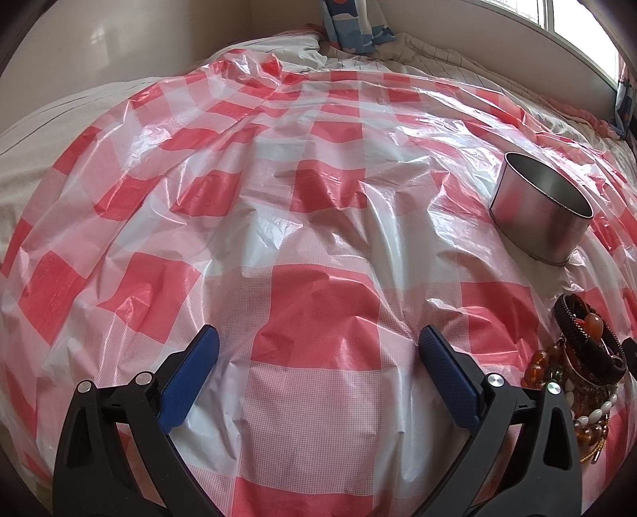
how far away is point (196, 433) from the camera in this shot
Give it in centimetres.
Estimated at 7.4 cm.
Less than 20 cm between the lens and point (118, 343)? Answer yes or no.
yes
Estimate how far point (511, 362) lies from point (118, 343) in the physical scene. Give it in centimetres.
Best guess: 19.8 cm.
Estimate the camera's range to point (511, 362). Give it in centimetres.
Somewhere near 8.5 cm.
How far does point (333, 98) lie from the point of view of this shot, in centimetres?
Maybe 37.0 cm.
